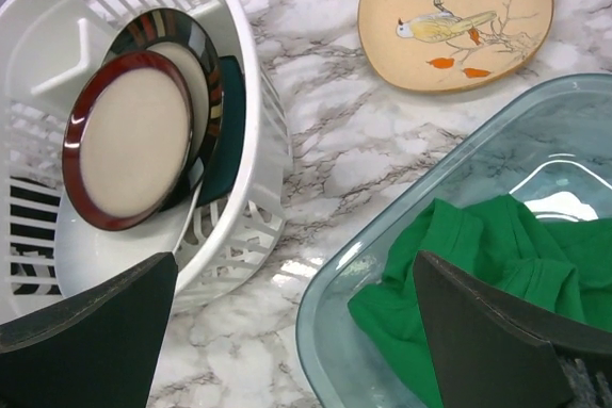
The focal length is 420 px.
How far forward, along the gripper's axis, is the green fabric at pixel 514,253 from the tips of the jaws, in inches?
~4.2 inches
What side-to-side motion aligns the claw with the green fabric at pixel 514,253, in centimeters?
17.4 centimeters to the right
